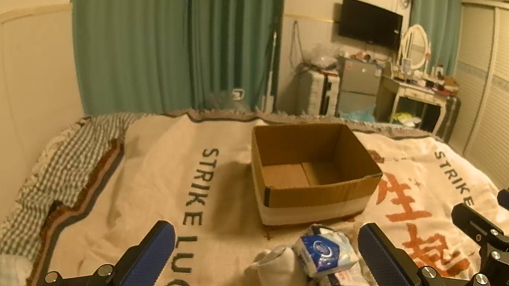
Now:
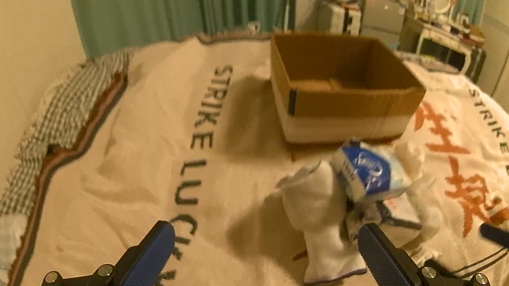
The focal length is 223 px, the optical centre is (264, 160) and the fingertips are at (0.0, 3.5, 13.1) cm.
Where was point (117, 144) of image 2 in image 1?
[122, 217]
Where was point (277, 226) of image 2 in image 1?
out of view
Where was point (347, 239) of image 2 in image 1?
out of view
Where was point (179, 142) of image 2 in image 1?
[173, 219]
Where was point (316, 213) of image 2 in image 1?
[282, 285]
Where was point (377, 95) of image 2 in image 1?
[336, 186]
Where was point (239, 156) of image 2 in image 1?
[224, 234]
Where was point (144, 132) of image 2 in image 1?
[144, 208]
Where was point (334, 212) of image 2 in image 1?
[296, 283]
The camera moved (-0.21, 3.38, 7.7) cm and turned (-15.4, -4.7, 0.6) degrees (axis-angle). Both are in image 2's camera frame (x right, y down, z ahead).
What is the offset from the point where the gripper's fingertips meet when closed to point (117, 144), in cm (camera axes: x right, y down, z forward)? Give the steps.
In image 1: (122, 217)
Lens distortion: too large to triangulate
Depth ≈ 27.2 cm
Right of the camera ≈ -21.2 cm
Down from the camera ≈ -2.4 cm
From the fingertips = (right, down, depth) − fingertips = (-21.2, -2.4, 27.2) − (0.0, 3.5, 13.1) = (-21.2, -5.9, 14.1) cm
Is that point where the fingertips would close? no
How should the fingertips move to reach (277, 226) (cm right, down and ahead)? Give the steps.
In image 1: out of view, so can't triangulate
Depth ≈ 25.4 cm
Right of the camera ≈ 1.6 cm
Down from the camera ≈ 7.7 cm
From the fingertips = (right, down, depth) − fingertips = (1.6, 7.7, 25.4) − (0.0, 3.5, 13.1) = (1.6, 4.2, 12.3) cm
Is that point where the fingertips would close? no
